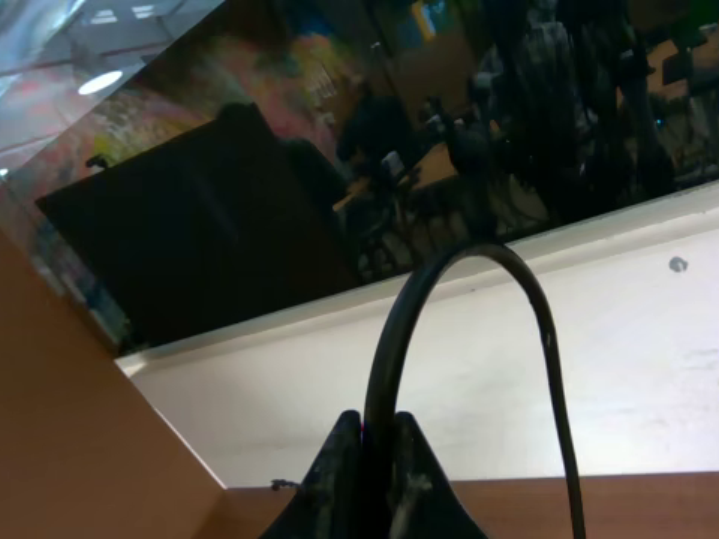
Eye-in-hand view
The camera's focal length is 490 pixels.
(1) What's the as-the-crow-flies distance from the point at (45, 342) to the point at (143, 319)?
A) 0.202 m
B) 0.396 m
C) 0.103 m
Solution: A
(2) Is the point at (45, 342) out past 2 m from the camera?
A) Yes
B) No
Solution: B
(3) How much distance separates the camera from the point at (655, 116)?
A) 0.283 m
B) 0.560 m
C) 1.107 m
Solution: B
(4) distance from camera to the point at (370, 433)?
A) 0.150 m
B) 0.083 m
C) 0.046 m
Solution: B
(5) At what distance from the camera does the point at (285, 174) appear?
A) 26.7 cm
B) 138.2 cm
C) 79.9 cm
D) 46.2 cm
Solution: C
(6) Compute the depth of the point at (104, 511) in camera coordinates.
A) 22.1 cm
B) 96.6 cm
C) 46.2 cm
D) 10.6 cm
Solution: B
